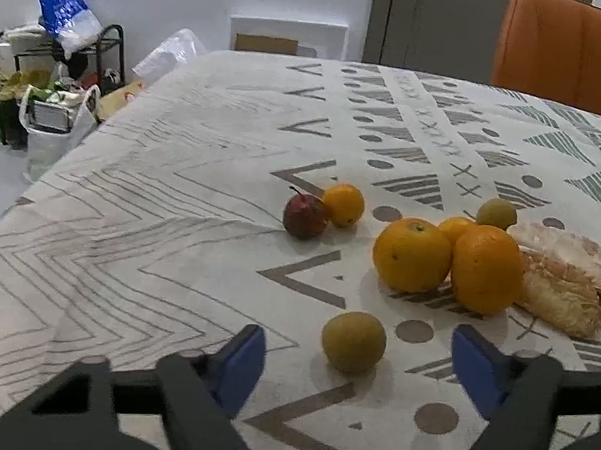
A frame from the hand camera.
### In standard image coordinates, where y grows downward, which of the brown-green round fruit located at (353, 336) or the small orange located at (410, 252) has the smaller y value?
The small orange.

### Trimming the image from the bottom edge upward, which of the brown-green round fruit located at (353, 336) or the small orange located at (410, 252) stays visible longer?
The small orange.

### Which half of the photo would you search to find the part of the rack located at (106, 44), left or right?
Left.

